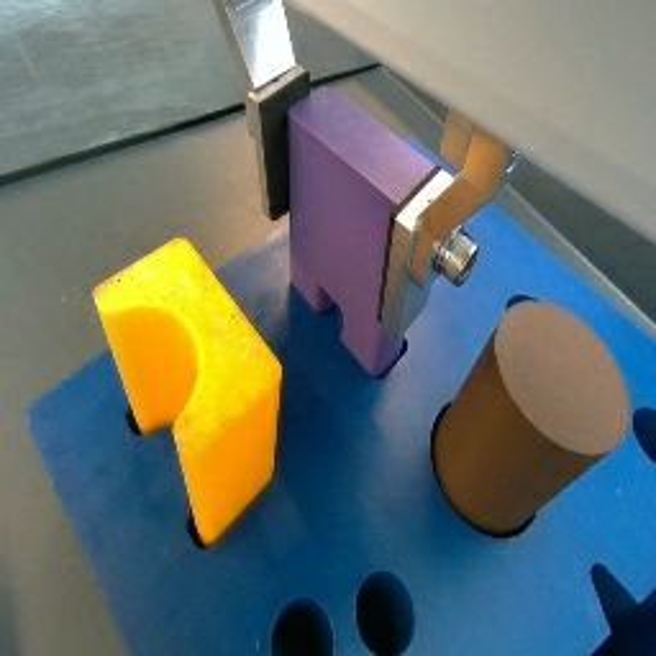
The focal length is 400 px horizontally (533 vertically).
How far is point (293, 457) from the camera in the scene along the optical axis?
145 mm

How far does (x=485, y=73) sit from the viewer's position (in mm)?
70

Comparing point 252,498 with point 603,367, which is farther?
point 252,498

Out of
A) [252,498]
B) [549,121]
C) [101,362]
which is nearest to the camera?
[549,121]

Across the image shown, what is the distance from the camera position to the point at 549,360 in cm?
11.3

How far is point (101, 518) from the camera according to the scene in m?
0.130

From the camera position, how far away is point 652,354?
0.184 meters

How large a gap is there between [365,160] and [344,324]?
0.176 ft

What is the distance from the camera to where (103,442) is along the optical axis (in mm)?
142

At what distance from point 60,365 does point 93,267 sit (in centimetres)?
5.2

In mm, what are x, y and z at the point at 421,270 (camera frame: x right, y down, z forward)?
(29, -13, 116)

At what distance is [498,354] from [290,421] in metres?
0.076

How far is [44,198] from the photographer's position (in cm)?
25.7

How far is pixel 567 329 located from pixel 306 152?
9.3cm

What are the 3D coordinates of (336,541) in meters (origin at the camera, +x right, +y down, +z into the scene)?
(0.005, 0.053, 0.133)

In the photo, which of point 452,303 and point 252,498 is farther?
point 452,303

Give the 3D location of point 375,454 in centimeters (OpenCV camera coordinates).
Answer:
(2.0, 3.5, 14.8)

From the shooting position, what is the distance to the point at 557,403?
0.346 ft

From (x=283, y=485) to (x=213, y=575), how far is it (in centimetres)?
3.1

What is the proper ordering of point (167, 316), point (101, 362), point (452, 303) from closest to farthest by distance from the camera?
point (167, 316)
point (101, 362)
point (452, 303)

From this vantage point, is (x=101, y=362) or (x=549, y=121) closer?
(x=549, y=121)

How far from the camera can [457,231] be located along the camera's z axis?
10.6 cm
